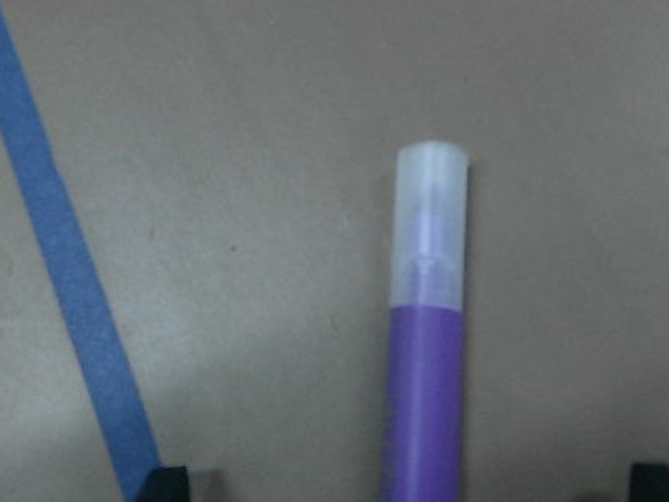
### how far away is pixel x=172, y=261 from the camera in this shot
Somewhere near 166 millimetres.

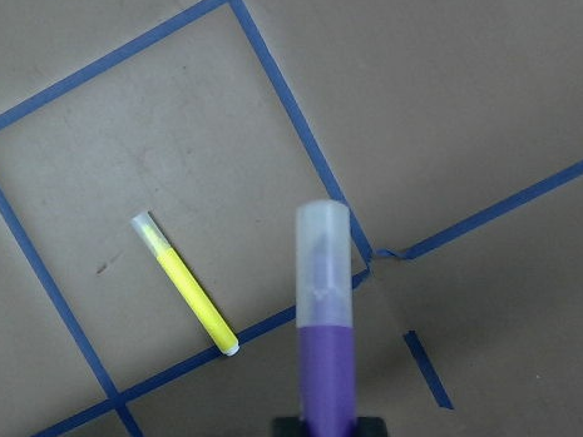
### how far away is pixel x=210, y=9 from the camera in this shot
Somewhere near 443 millimetres.

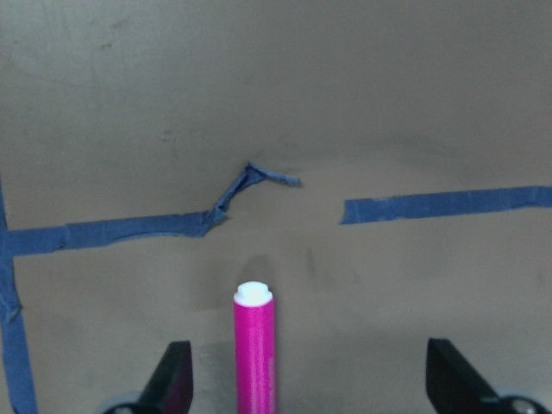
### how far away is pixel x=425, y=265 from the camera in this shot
Somewhere near 172 millimetres.

